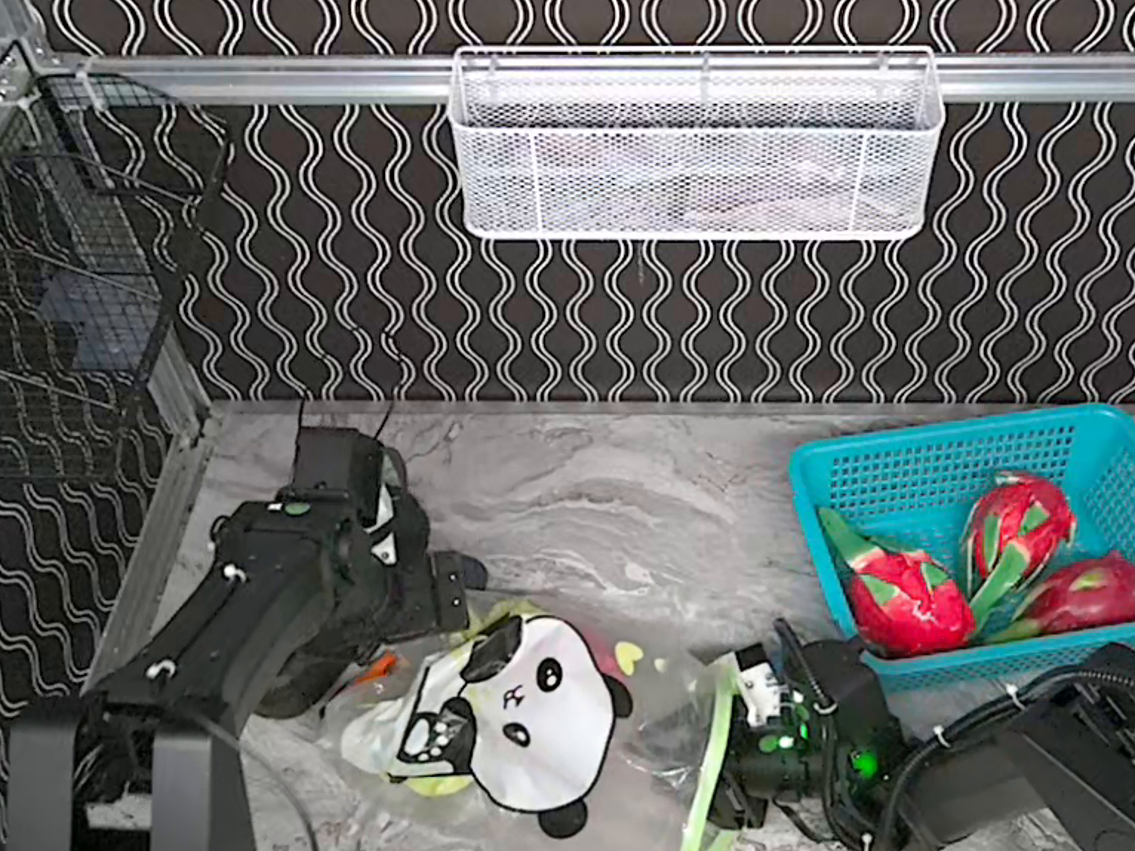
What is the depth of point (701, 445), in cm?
120.5
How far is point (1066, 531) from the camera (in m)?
1.06
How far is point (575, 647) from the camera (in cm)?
90.2
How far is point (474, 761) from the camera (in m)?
0.92
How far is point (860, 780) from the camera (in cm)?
80.6
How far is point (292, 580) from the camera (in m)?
0.63
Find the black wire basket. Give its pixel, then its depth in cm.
(49, 294), 92.7 cm
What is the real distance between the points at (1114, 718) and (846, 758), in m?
0.22
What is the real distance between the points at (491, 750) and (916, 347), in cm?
64.5
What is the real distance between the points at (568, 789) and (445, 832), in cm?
12.2
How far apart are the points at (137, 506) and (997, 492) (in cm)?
89.5
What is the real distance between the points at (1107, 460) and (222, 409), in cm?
96.3
